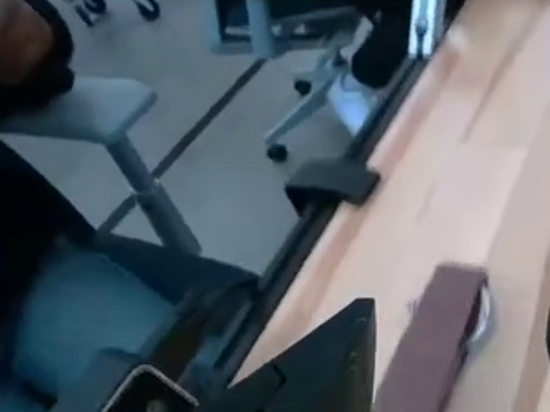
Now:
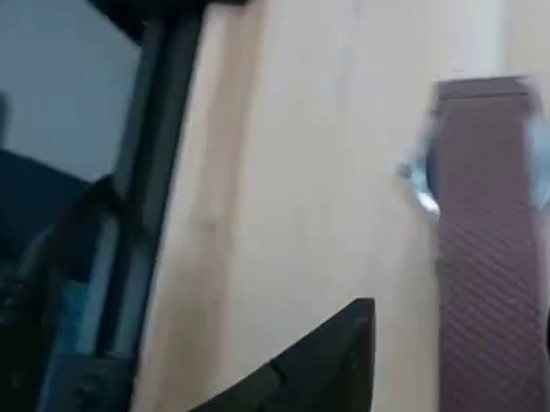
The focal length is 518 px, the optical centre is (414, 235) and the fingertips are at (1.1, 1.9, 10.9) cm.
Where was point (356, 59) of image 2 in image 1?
[408, 243]
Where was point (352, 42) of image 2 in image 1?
[408, 234]
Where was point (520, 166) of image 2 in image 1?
[470, 311]
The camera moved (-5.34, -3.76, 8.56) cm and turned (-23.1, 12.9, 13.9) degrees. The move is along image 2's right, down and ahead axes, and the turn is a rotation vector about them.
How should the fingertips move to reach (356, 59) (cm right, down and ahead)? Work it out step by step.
Match in image 1: (408, 243)
Lens distortion: small
Without the rotation = (408, 243) rotated by (23.1, -12.9, -13.9) degrees = (258, 39)
Disparity in x = 258 - 356 = -98 px
Pixels from centre = 258 - 414 = -156 px
Depth = (focal length · move right - pixels from centre · move ahead) / disparity = (518 · (-5.34) - (-156) · 8.56) / (-98) = (-2766.12 - (-1335.36)) / (-98) = -1430.76 / (-98) = 14.6 cm
Right of the camera = (x - centre x) · depth / focal length = (356 - 414) · 14.6 / 518 = -1.6 cm
Down from the camera = (y - centre y) · depth / focal length = (59 - 235) · 14.6 / 518 = -5.0 cm
From the fingertips = (right, down, depth) - fingertips = (-1.6, -5.0, 14.6) - (1.1, 1.9, 10.9) = (-2.7, -6.9, 3.7) cm
Is that point where the fingertips would close? no
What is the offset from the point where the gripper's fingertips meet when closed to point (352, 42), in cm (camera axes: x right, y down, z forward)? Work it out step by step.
Match in image 1: (408, 234)
Lens distortion: small
Without the rotation = (408, 234) rotated by (23.1, -12.9, -13.9) degrees = (255, 28)
Disparity in x = 255 - 352 = -97 px
Pixels from centre = 255 - 414 = -159 px
Depth = (focal length · move right - pixels from centre · move ahead) / disparity = (518 · (-5.34) - (-159) · 8.56) / (-97) = (-2766.12 - (-1361.04)) / (-97) = -1405.08 / (-97) = 14.5 cm
Right of the camera = (x - centre x) · depth / focal length = (352 - 414) · 14.5 / 518 = -1.7 cm
Down from the camera = (y - centre y) · depth / focal length = (42 - 235) · 14.5 / 518 = -5.4 cm
From the fingertips = (right, down, depth) - fingertips = (-1.7, -5.4, 14.5) - (1.1, 1.9, 10.9) = (-2.8, -7.3, 3.6) cm
Is that point where the fingertips would close? no
